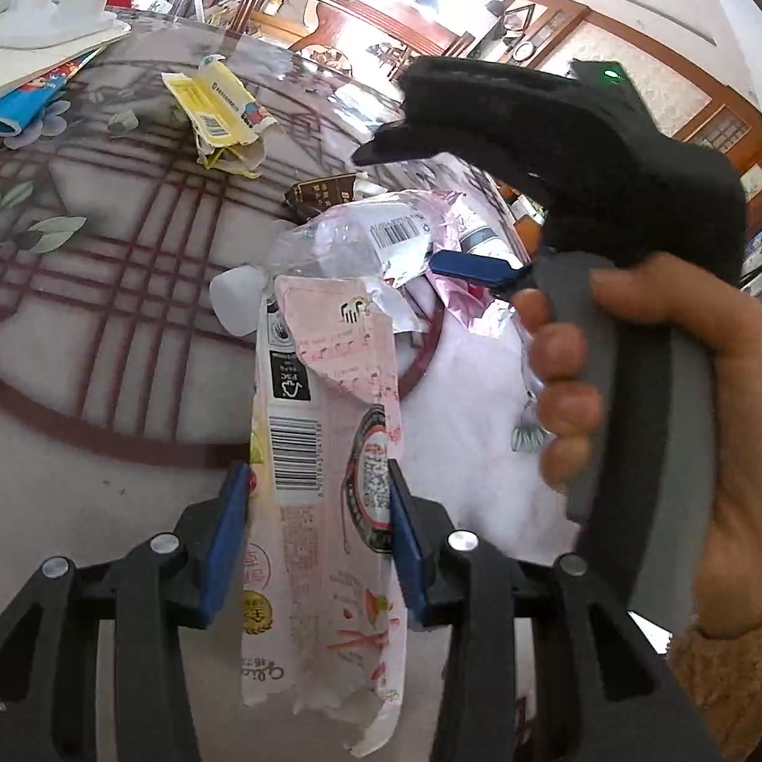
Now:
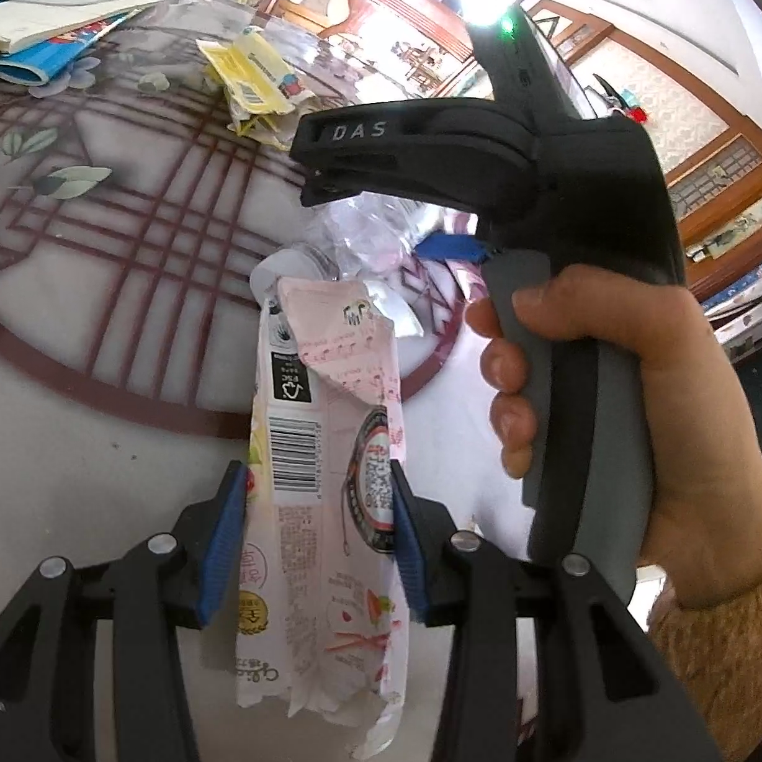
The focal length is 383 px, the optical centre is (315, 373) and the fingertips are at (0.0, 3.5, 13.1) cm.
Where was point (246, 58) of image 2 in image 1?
[209, 88]
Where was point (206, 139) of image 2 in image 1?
[176, 176]
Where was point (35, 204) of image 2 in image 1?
[18, 259]
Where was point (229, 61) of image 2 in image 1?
[193, 93]
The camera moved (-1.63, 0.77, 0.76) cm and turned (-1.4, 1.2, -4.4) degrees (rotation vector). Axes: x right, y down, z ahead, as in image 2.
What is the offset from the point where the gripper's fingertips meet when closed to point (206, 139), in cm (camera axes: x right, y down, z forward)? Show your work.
In image 1: (176, 176)
Lens distortion: noticeable, but triangulation still works here
With the camera's turn undone = (176, 176) rotated by (1.4, -1.2, 4.4) degrees = (181, 152)
Parallax in x = 181 − 206 = -25 px
Pixels from centre = 181 − 315 = -134 px
Depth = (focal length × move right − pixels from centre × move ahead) ÷ parallax = (383 × (-1.63) − (-134) × 0.76) ÷ (-25) = (-624.29 − (-101.84)) ÷ (-25) = -522.45 ÷ (-25) = 20.9 cm
Right of the camera ≈ -7.2 cm
Down from the camera ≈ -15.3 cm
Offset = (right, down, depth) − fingertips = (-7.2, -15.3, 20.9) − (0.0, 3.5, 13.1) = (-7.2, -18.8, 7.8) cm
Between the fingers? no
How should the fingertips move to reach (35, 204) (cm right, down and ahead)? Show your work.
In image 1: (18, 259)
Lens distortion: too large to triangulate
Estimated depth ≈ 13.3 cm
Right of the camera ≈ -13.4 cm
Down from the camera ≈ -8.1 cm
Offset = (right, down, depth) − fingertips = (-13.4, -8.1, 13.3) − (0.0, 3.5, 13.1) = (-13.4, -11.6, 0.2) cm
Between the fingers? no
